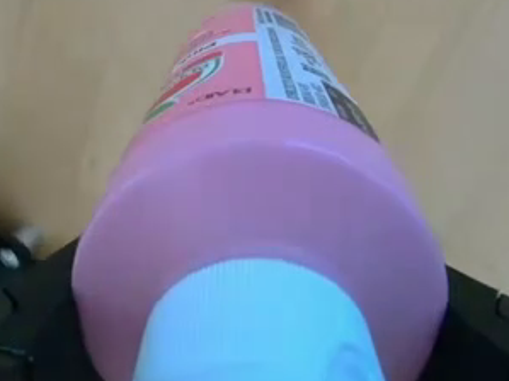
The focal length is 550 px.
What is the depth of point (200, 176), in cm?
6.7
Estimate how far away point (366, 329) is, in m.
0.064
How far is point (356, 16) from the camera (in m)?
0.241
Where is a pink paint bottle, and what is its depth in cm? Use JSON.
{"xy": [259, 281], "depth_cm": 6.1}
